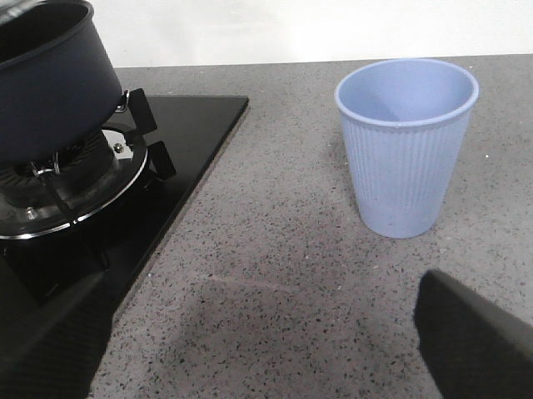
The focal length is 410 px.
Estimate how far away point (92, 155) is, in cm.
39.5
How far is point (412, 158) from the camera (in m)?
0.24
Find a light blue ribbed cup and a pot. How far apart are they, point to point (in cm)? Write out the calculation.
Light blue ribbed cup: pixel (405, 108), depth ≈ 29.0 cm
Pot: pixel (60, 85), depth ≈ 32.7 cm
Gap across the image ≈ 26.4 cm
Depth gap = 32.7 - 29.0 = 3.7 cm
Distance = √(gap across the image² + depth gap²) = √(26.4² + 3.7²) = 26.7 cm
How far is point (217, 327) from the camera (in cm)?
27.1
